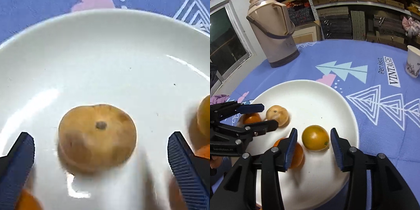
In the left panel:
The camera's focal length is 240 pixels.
I need the width of the tan fruit seen at x=97, y=138.
Best guess: 44 mm.

Which one is farther, camera-wise: the white plate seen at x=85, y=51 or the tan fruit seen at x=97, y=138?
The white plate, by depth.

